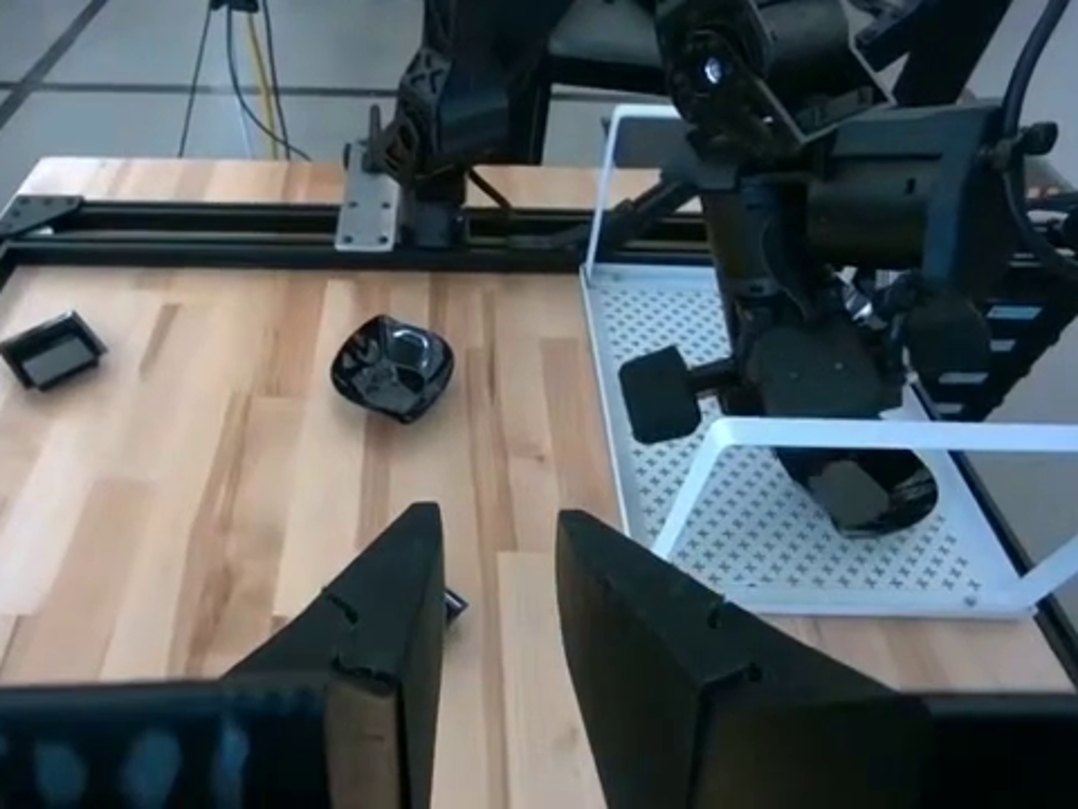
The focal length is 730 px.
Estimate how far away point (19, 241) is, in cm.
62.2
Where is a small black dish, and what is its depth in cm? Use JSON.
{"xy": [394, 367], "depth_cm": 52.2}
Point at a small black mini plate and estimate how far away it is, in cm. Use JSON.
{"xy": [59, 349], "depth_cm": 54.3}
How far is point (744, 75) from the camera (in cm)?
31.7
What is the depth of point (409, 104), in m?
0.543
